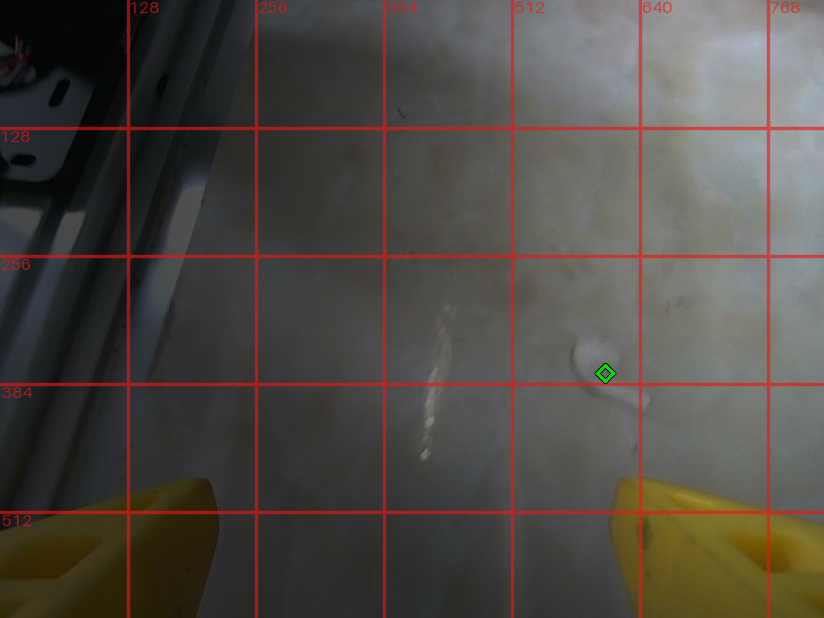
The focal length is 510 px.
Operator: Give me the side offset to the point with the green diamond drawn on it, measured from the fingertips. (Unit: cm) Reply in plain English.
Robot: The TCP must translate sideways to align with the point with the green diamond drawn on it, by 7.0 centimetres to the right.
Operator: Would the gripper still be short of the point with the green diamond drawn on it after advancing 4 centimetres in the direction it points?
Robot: yes
